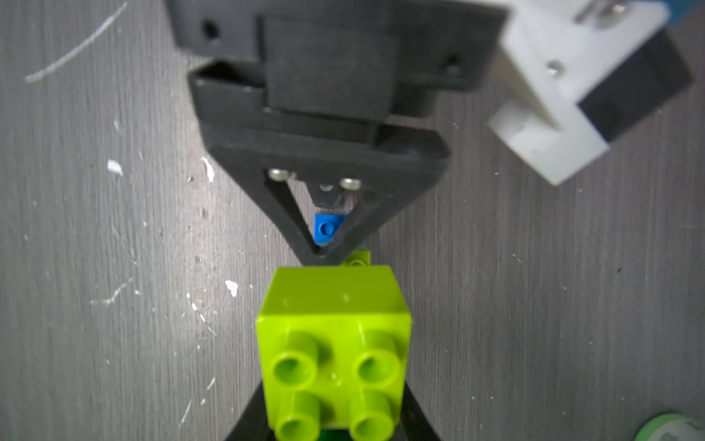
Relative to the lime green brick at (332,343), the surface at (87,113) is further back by 102 mm.
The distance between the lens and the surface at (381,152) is 62 mm.
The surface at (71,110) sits 160 mm from the camera.
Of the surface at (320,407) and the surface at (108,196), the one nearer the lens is the surface at (320,407).
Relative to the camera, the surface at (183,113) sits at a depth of 163 mm.
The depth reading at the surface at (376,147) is 63 mm.
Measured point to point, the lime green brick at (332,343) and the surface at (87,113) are 214 mm apart.
